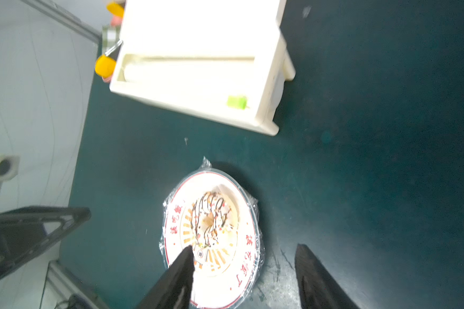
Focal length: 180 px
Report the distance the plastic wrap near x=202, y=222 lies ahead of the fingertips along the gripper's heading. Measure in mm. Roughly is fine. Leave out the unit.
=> 123
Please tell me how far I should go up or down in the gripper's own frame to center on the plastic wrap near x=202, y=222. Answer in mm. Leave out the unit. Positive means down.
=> 99
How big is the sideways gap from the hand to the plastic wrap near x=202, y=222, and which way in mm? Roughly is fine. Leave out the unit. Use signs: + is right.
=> -55
